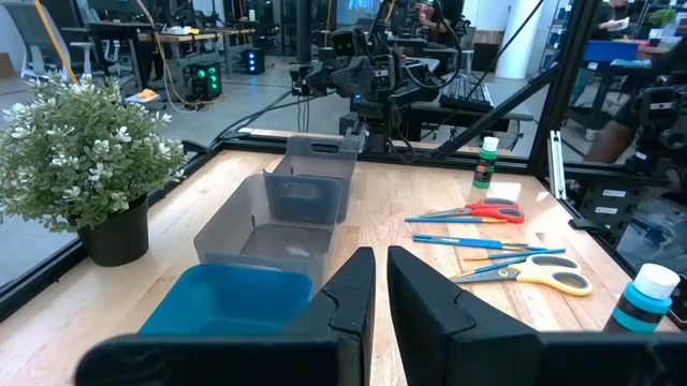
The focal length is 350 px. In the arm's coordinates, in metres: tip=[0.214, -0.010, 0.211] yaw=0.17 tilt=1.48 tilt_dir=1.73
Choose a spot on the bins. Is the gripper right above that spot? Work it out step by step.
Bins: pixel (286, 214)
Going straight down, the gripper lands: below the picture
Error right in the picture ≈ -0.091 m
Error up in the picture ≈ 0.386 m
Picture right, in the arm's axes = (cos(yaw), sin(yaw)) = (cos(0.17), sin(0.17)) = (0.986, 0.169)
Picture up, in the arm's axes = (-sin(yaw), cos(yaw)) = (-0.169, 0.986)
Move = error right · picture right + error up · picture up = -0.091 · (0.986, 0.169) + 0.386 · (-0.169, 0.986) = (-0.155, 0.365) m
Target = tip + move = (0.214, -0.010) + (-0.155, 0.365) = (0.059, 0.355) m
Distance to move = √((-0.155)² + 0.365²) = 0.397 m
Lined up (within 0.02 m)? 0.397 ≥ 0.02, so no
